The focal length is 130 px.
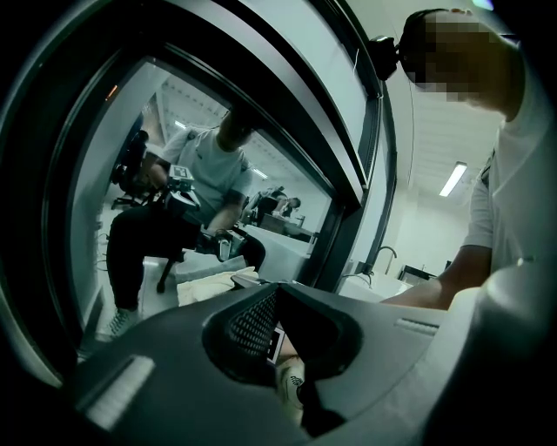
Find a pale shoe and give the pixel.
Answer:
(293,389)

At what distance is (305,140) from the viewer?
0.313 m

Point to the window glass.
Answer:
(157, 184)

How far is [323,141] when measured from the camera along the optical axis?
0.954 ft

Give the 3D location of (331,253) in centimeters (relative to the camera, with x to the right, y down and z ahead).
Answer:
(26.4, 16.9, 63.4)

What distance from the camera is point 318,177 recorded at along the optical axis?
0.483 meters

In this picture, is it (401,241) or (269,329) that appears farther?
(401,241)

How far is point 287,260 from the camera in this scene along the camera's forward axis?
31.92 inches

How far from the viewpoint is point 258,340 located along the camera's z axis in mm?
73

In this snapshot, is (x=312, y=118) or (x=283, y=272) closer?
(x=312, y=118)

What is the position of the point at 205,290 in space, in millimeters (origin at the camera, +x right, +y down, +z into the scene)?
(-122, 116, 188)

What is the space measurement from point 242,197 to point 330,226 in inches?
19.95

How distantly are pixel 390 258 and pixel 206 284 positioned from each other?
3.069 meters

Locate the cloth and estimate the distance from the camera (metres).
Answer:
(210,283), 0.203 metres

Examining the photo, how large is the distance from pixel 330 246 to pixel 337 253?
4.8 cm

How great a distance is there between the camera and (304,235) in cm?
207.0

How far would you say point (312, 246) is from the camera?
0.713 m

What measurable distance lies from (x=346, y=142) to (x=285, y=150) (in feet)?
0.660

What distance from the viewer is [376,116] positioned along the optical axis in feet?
1.884
